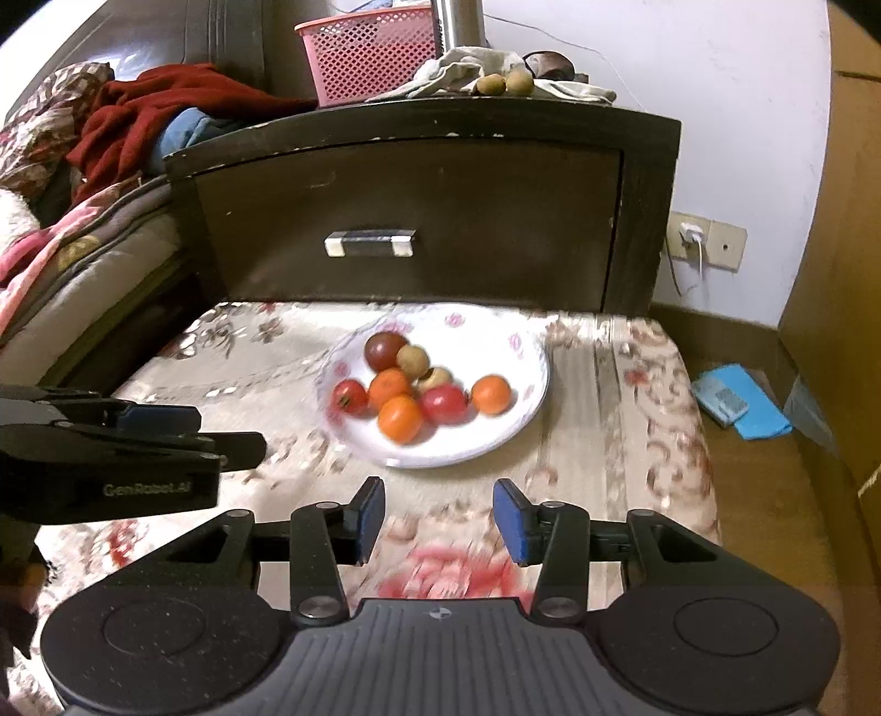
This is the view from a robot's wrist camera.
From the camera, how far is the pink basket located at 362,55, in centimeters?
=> The pink basket located at 362,55 sits about 40.4 centimeters away.
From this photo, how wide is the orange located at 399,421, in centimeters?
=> Somewhere near 3.1 centimeters.
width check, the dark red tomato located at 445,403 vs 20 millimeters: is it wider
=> yep
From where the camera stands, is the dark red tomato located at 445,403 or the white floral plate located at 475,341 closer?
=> The dark red tomato.
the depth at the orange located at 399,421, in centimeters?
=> Roughly 27.5 centimeters.
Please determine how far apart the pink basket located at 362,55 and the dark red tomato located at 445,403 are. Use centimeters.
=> Straight line: 48.4 centimeters.
